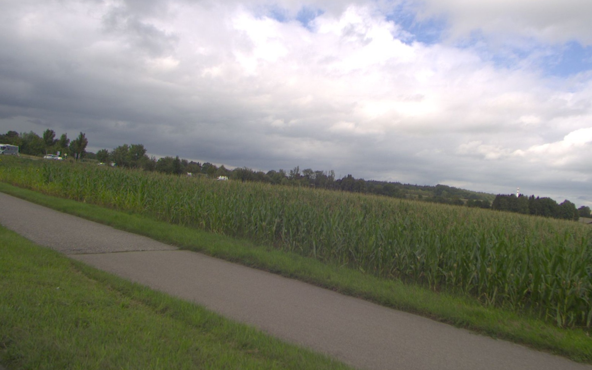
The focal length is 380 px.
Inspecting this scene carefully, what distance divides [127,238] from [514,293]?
960 centimetres

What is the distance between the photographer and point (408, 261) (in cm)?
858

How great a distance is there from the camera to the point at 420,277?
965 centimetres

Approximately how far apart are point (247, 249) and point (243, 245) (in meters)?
0.39

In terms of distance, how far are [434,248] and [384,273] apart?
1.35 metres

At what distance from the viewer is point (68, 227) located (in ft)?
36.4

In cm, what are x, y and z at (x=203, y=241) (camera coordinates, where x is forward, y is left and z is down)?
(1029, 247, 148)

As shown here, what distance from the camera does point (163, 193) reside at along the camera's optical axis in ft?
56.0

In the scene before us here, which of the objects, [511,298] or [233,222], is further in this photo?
[233,222]

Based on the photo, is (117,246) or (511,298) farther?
(117,246)

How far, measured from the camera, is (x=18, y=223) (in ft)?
35.2

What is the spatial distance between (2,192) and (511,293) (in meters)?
21.2

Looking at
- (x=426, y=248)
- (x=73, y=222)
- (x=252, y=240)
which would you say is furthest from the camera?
(x=73, y=222)

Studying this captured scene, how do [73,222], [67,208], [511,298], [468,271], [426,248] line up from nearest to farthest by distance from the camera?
[511,298]
[468,271]
[426,248]
[73,222]
[67,208]

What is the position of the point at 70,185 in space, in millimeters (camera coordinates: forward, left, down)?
(17835, 10223, 13)

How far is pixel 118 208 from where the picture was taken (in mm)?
15252

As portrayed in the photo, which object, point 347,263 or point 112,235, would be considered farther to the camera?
point 112,235

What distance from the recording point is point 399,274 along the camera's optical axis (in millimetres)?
8607

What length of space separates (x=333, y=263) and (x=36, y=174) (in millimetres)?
22643

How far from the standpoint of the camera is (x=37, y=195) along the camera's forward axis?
56.0ft

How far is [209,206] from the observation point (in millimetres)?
14875

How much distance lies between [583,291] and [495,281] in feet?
7.23

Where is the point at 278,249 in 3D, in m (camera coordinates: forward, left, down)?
(10.86, 0.49, 1.79)
